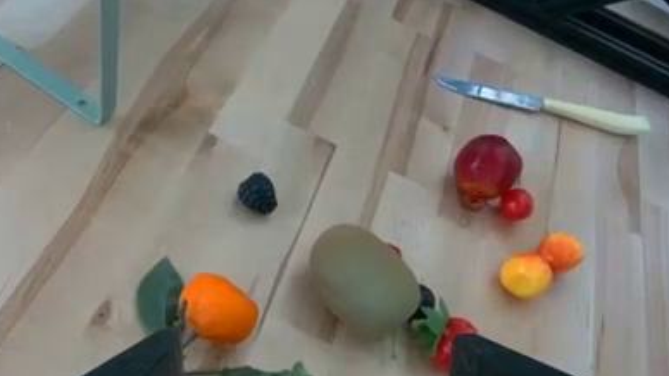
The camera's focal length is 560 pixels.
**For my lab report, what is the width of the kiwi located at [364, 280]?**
About 0.070 meters

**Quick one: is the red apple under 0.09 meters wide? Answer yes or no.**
Yes

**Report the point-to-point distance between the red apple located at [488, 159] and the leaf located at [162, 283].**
About 0.250 meters

